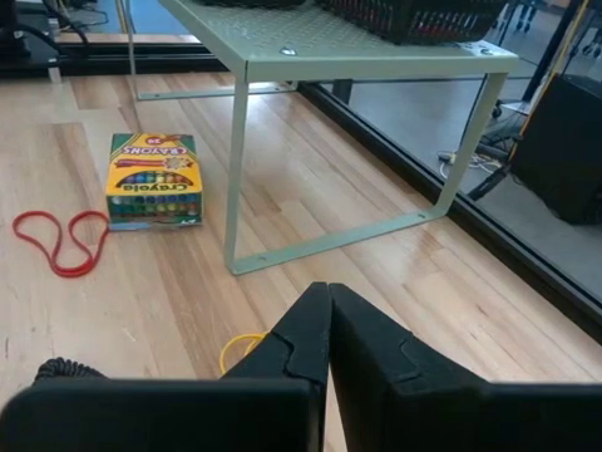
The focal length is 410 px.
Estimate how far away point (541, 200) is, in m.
2.161
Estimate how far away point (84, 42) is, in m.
0.548
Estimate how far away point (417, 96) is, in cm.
318.8
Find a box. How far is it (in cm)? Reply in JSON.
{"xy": [154, 187], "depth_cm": 32.2}
